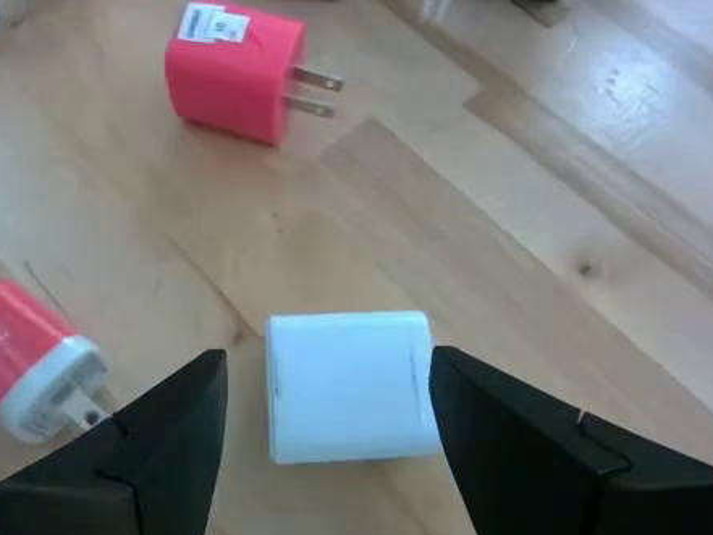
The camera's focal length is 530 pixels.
1. Which way, left or right, should the view swing so the shot moves off the red charger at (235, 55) and onto the white block at (346, 358)?
(A) left (B) right
B
2. Printed on a clear overhead transparency and flipped over, which side of the red charger would the white block at (346, 358) show up on, left or right?
(A) right (B) left
B
